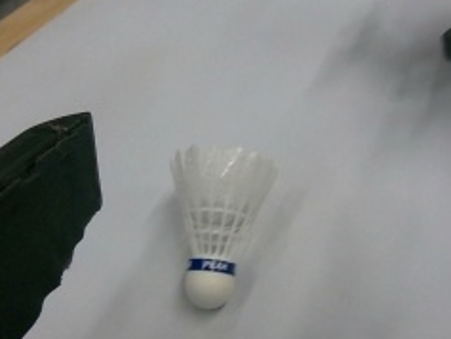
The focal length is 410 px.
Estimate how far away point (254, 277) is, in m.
0.227
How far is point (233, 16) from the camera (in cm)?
42.3
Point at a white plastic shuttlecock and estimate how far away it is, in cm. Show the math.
Location: (225, 176)
Opposite edges: (223, 149), (223, 303)
Span in pixels = 303 - 149 = 154 px
Actual span ≈ 7.9 cm
Distance = focal length · actual span / span in pixels = 410 · 7.9 / 154 = 21.0 cm
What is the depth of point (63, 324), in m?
0.217
